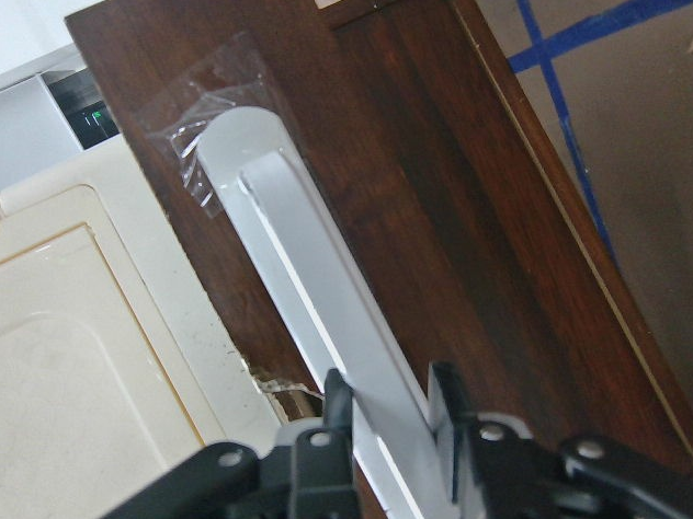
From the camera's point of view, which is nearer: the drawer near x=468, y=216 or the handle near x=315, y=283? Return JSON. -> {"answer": "handle"}
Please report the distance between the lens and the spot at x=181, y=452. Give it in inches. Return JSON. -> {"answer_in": 10.8}
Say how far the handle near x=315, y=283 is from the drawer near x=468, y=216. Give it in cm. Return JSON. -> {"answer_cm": 16.3}
